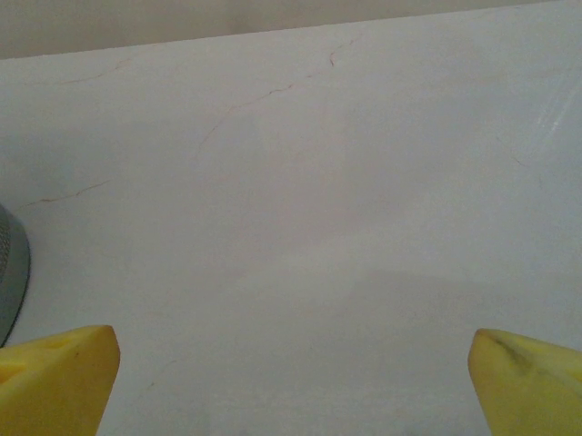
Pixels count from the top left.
Query: Next, the distance between pixel x=369, y=104 and pixel x=555, y=233. Measure in cm.
Result: 15.1 centimeters.
Query: Let me check the distance from pixel x=80, y=369 to pixel x=219, y=314. Measure in cm.
Result: 10.0 centimeters.
Query: Please identify which of pixel x=215, y=210 and pixel x=219, y=314 is nearest the camera.
Result: Pixel x=219, y=314.
